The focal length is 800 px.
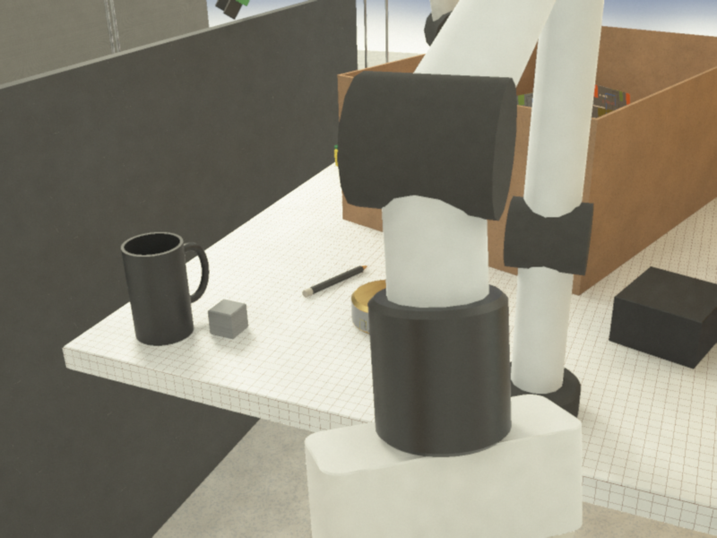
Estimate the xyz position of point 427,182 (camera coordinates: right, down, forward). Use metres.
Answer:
(0.030, -0.037, 0.340)

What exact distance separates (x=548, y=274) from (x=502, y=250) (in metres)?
0.36

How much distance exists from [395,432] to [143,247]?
0.61m

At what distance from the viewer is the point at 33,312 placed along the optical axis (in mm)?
1144

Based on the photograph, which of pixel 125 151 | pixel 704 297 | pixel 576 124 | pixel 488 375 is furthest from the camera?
pixel 125 151

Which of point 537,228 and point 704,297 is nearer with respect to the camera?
point 537,228

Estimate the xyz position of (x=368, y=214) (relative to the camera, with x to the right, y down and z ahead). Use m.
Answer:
(0.015, -0.080, 1.186)

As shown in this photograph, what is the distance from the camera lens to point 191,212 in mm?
1463

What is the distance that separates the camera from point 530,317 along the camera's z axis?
707 mm

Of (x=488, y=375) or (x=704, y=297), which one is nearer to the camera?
(x=488, y=375)

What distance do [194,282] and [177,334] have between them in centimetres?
15.4

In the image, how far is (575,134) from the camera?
0.65 metres

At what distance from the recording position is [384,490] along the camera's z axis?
1.186ft

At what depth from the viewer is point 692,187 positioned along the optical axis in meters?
1.18

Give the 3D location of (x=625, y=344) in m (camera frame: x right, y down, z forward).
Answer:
(0.290, 0.082, 0.871)

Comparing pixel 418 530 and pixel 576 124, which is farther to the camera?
pixel 576 124

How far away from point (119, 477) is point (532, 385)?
2.981ft

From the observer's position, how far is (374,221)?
46.58 inches

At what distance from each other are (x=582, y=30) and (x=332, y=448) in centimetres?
41.3

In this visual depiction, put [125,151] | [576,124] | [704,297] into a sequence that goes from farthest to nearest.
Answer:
[125,151] → [704,297] → [576,124]

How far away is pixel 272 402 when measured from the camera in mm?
802

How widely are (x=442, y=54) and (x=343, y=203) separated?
33.14 inches

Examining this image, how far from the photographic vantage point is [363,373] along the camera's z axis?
837 millimetres
